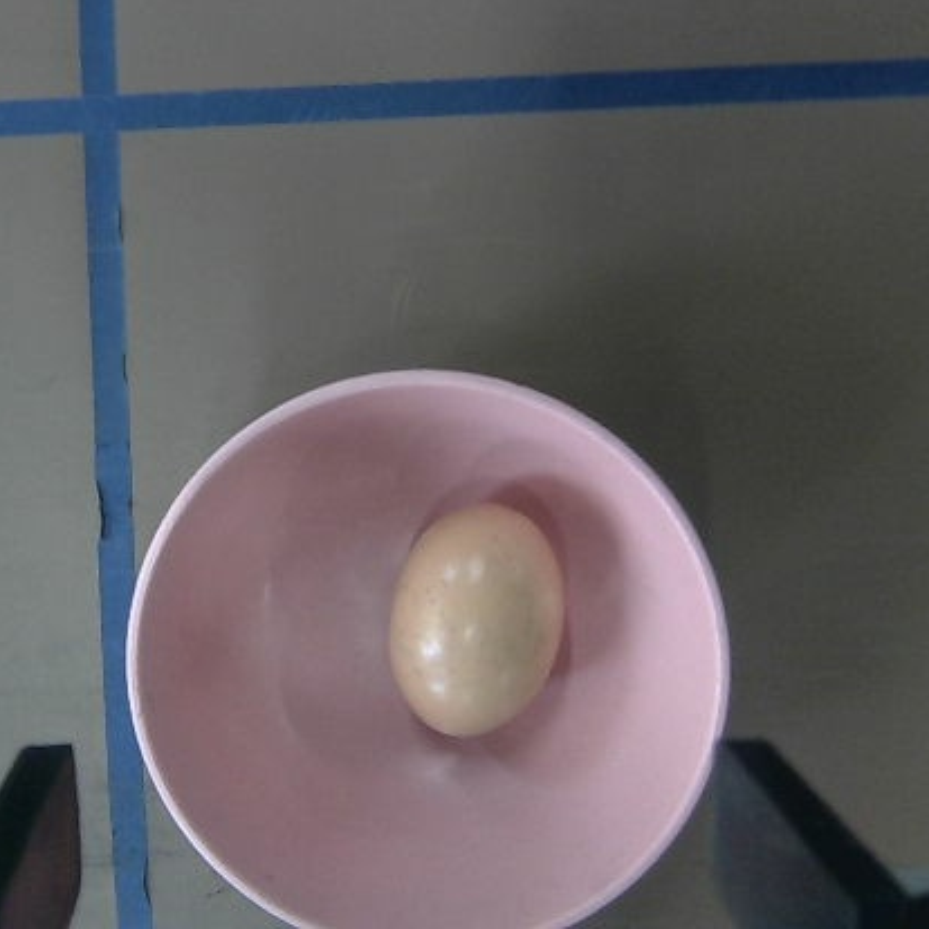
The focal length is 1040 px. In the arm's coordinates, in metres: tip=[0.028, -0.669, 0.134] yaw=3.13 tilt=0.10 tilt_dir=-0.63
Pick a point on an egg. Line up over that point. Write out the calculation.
Egg: pixel (476, 609)
Where the gripper would land: (388, 594)
Error right in the image ≈ 0.021 m
Error up in the image ≈ 0.000 m
Image right, in the arm's axes = (cos(yaw), sin(yaw)) = (cos(3.13), sin(3.13)) = (-1.000, 0.012)
Image up, in the arm's axes = (-sin(yaw), cos(yaw)) = (-0.012, -1.000)
Move = error right × image right + error up × image up = 0.021 × (-1.000, 0.012) + 0.000 × (-0.012, -1.000) = (-0.021, 0.000) m
Target = tip + move = (0.028, -0.669) + (-0.021, 0.000) = (0.007, -0.669) m
Length of the move = √((-0.021)² + 0.000²) = 0.021 m
Lined up before moving (within 0.02 m)? 0.021 ≥ 0.02, so no
